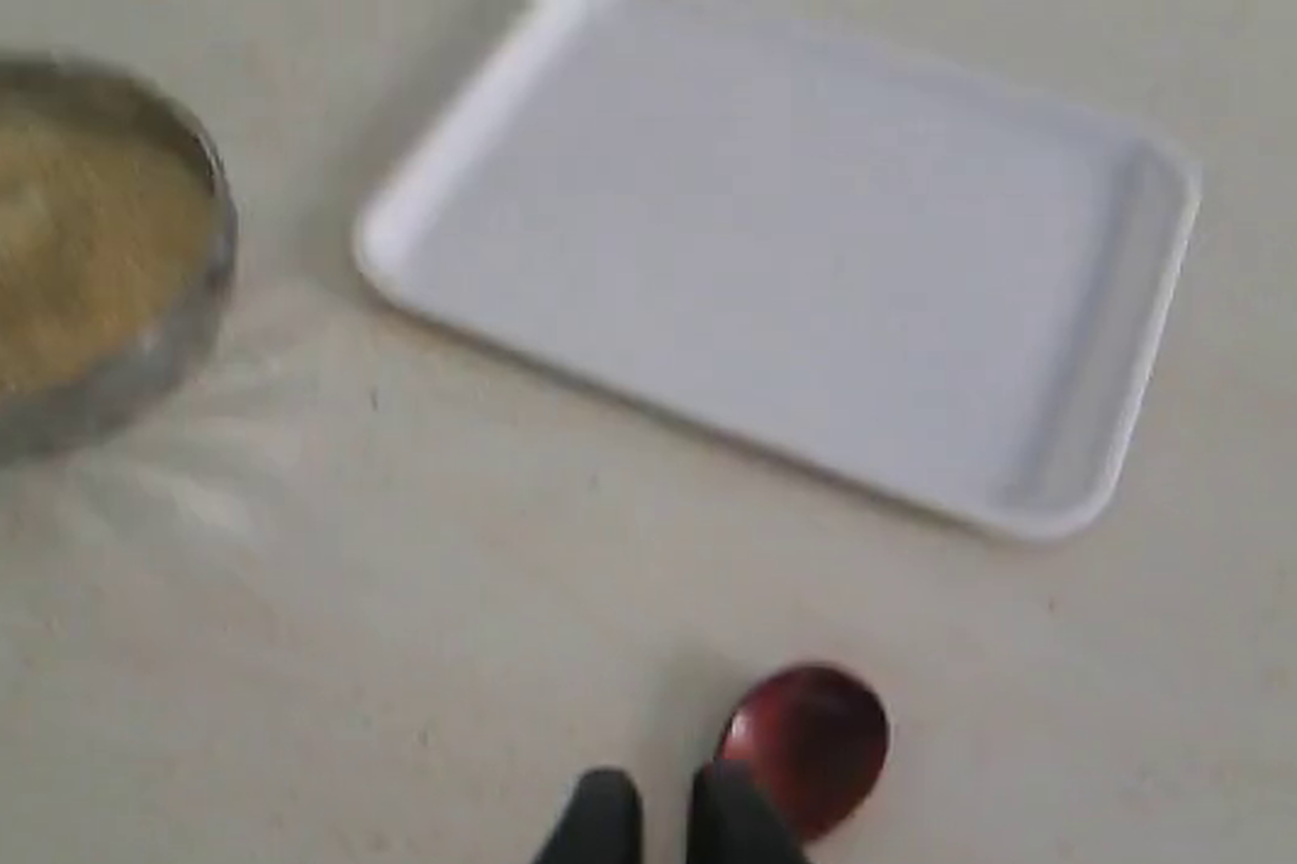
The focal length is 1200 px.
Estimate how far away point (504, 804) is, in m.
0.325
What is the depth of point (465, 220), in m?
0.427
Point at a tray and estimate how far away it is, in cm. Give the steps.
Location: (855, 256)
Opposite edges: (441, 120), (1152, 357)
Span in the image = sqrt((1152 - 441)^2 + (357 - 120)^2) = 749 px
Actual span: about 26.4 cm
Depth = focal length * actual span / span in the image = 1200 * 26.4 / 749 = 42.3 cm
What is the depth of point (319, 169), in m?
0.437
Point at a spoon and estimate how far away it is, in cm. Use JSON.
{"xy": [811, 728], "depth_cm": 32.8}
